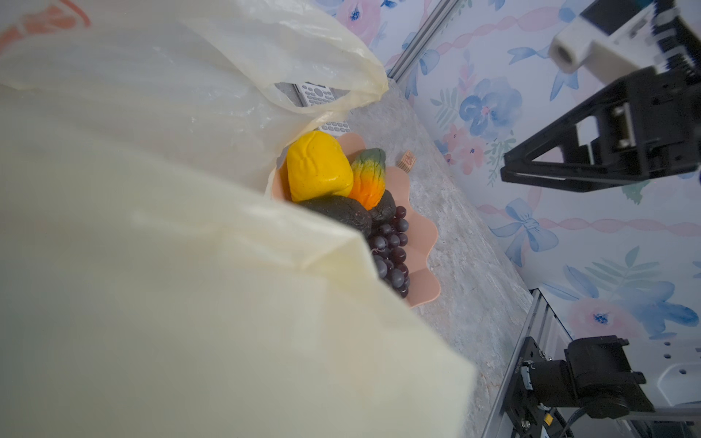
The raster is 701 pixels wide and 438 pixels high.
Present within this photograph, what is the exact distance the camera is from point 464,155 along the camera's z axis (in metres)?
0.729

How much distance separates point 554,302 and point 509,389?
1.244 feet

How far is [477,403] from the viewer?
1.170 ft

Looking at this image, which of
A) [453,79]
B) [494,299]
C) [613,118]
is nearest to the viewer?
[613,118]

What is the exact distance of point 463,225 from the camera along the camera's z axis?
58.8 centimetres

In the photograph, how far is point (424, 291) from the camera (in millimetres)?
305

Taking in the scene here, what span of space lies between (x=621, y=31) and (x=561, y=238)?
1.851ft

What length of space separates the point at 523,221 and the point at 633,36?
55.9cm

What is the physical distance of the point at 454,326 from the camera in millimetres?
405

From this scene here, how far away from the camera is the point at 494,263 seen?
1.937 feet

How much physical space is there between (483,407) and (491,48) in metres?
0.752

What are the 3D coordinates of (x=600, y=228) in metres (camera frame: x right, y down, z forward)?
(0.584, 0.006, 0.559)

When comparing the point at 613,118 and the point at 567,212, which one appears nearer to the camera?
the point at 613,118

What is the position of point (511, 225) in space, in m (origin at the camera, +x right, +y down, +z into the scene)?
(0.463, -0.001, 0.680)

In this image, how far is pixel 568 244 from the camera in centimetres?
60.3

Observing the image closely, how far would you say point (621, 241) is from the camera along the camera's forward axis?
539 millimetres

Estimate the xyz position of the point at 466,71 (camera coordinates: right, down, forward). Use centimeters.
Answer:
(33.9, -40.0, 68.2)

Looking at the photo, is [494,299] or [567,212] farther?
[567,212]

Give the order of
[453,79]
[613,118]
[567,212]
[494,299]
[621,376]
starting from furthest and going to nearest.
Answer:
1. [453,79]
2. [567,212]
3. [494,299]
4. [621,376]
5. [613,118]

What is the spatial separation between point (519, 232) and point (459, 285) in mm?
340

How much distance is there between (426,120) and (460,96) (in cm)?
11.3

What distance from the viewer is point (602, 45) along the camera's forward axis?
0.194 metres

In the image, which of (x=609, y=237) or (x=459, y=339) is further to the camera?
(x=609, y=237)
